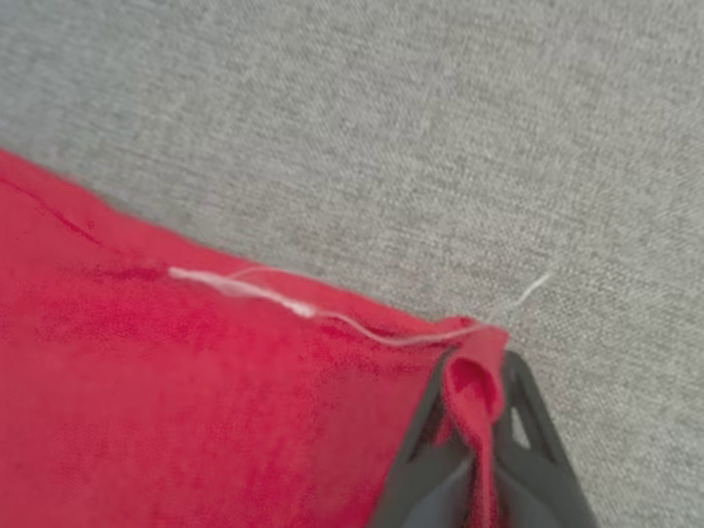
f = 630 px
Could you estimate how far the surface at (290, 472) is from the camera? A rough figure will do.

The surface at (290, 472) sits about 11 centimeters away.

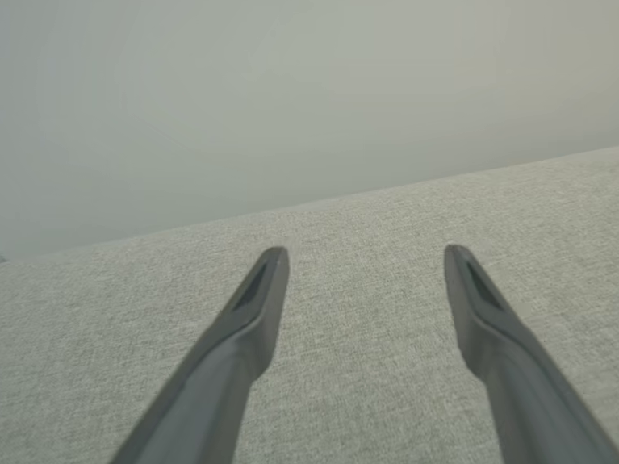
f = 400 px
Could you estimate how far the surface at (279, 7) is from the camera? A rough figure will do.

The surface at (279, 7) sits about 43 centimeters away.

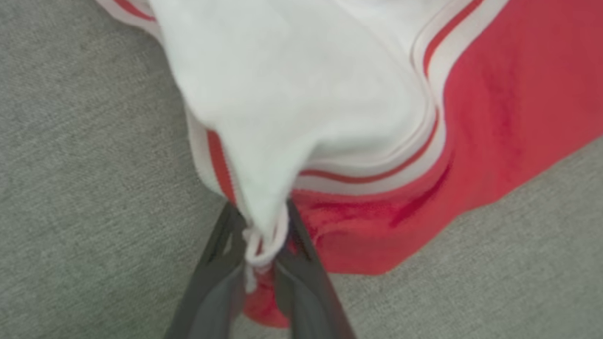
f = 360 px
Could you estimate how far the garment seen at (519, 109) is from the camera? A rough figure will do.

The garment seen at (519, 109) sits about 15 centimeters away.

